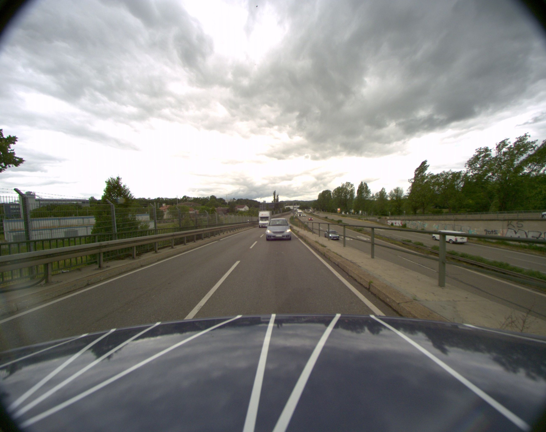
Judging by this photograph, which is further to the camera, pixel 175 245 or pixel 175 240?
pixel 175 245

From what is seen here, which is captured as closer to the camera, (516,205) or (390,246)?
(390,246)

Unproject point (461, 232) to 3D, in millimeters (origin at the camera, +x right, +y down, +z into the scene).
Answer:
(29287, 2327, 29998)

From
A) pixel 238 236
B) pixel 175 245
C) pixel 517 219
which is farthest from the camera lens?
pixel 517 219

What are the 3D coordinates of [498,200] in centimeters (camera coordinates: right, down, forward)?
(5326, -422, 4541)

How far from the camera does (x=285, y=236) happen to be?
13.5 metres

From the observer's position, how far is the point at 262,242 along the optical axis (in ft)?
44.5

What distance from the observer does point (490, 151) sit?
43695 millimetres

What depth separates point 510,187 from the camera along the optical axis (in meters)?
40.4

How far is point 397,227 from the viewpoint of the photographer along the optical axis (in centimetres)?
5364

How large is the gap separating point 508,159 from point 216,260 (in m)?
58.4

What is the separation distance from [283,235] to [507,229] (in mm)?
37495

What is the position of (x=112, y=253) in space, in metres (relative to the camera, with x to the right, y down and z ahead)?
(-5.12, 1.11, 6.08)

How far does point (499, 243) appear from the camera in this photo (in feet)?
97.1

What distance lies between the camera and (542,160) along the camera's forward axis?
134 ft

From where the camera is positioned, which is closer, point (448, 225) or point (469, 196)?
point (448, 225)

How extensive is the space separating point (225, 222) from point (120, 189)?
12544mm

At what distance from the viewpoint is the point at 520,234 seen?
27140 mm

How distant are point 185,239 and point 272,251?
5.24 m

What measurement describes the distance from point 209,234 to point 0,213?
35.5ft

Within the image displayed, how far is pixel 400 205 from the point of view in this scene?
7902cm

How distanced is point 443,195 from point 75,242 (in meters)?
68.5

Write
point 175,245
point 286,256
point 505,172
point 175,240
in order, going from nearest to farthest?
point 286,256
point 175,240
point 175,245
point 505,172
